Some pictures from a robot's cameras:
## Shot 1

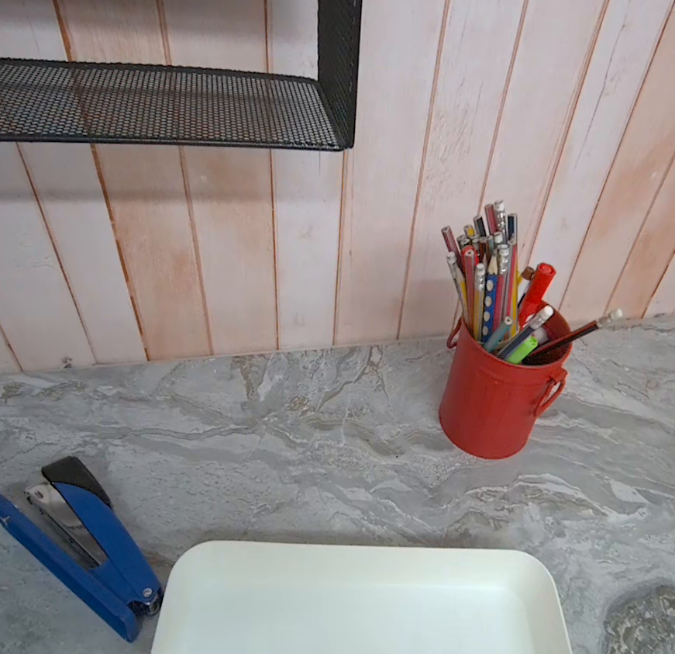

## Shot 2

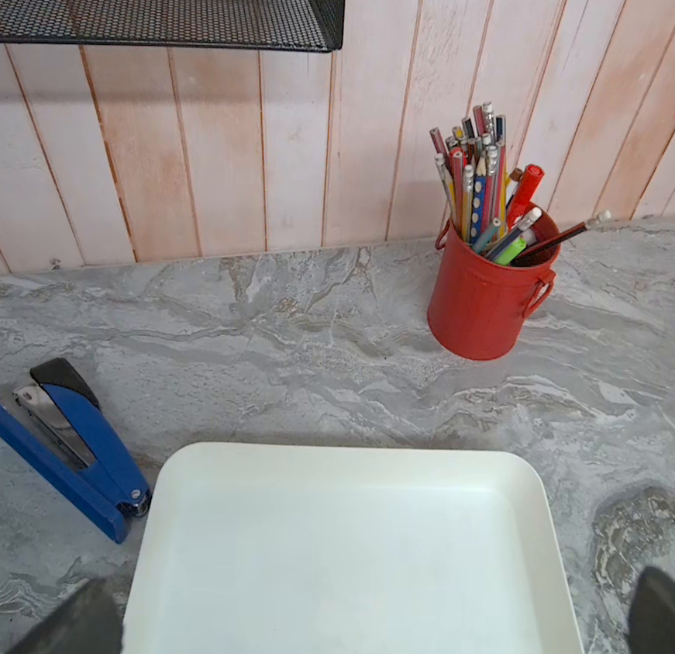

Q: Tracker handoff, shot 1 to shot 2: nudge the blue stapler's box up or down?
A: up
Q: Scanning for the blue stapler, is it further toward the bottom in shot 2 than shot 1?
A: no
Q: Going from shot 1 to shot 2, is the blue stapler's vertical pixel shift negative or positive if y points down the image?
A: negative
